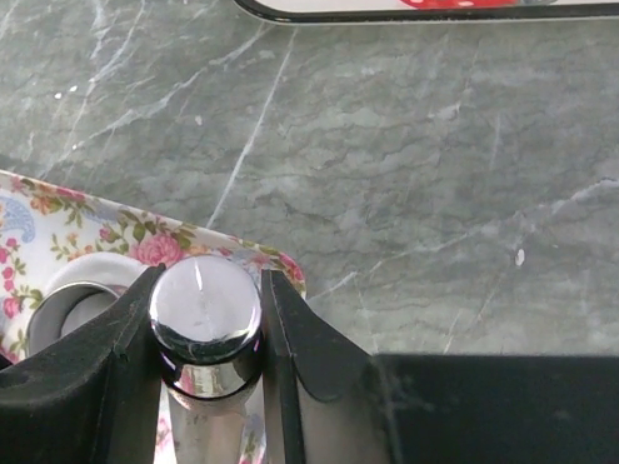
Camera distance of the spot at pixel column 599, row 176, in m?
I'd estimate 0.292 m.

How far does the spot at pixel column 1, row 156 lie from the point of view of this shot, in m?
The depth is 0.316 m.

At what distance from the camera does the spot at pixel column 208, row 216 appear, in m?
0.304 m or so.

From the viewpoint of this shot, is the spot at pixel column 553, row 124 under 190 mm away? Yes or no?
no

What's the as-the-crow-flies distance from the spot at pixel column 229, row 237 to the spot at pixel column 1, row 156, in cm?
~16.1 cm

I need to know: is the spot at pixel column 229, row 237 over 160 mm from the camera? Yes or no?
yes

